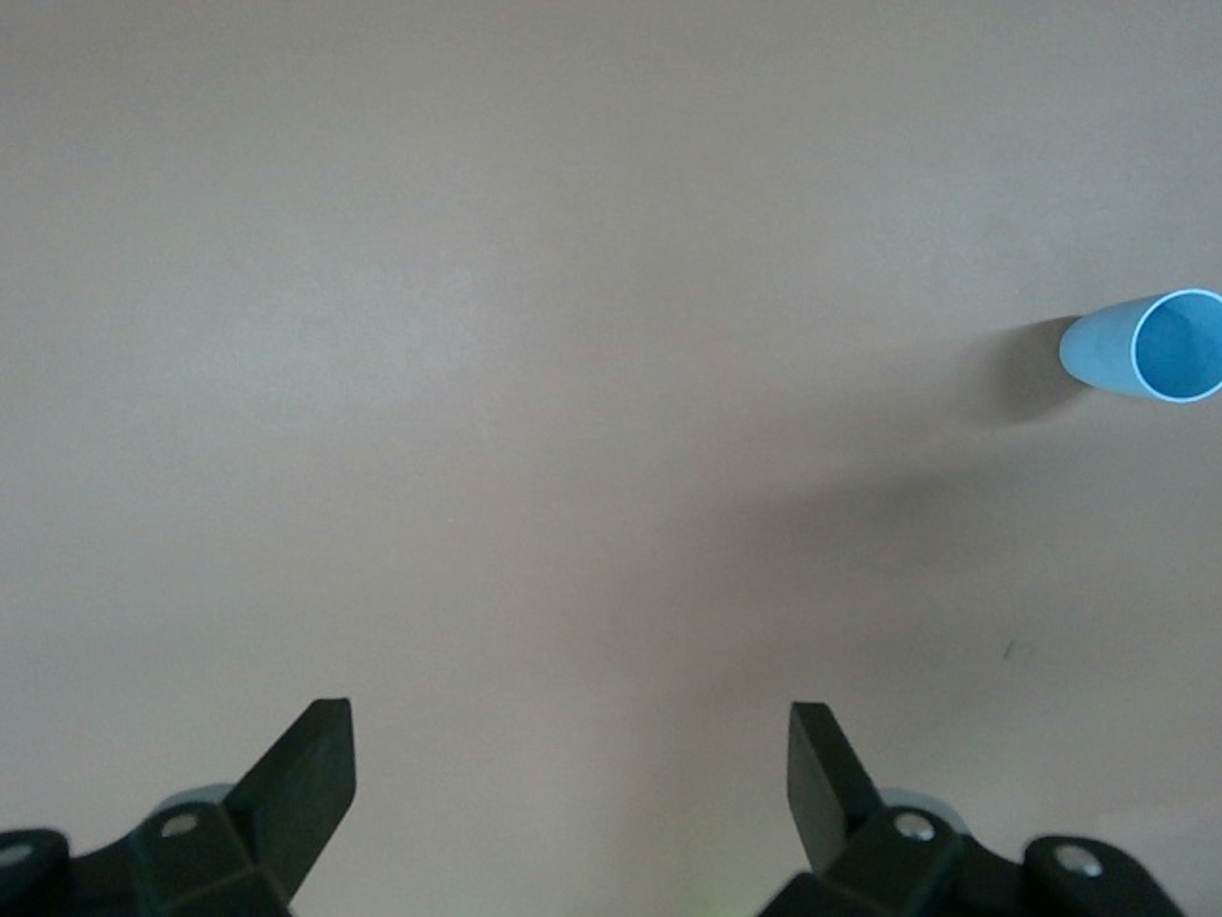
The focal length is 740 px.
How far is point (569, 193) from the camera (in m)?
0.577
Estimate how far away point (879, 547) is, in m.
0.625
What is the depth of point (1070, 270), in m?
0.593
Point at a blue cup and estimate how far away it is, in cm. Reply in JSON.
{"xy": [1156, 344], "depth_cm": 56.6}
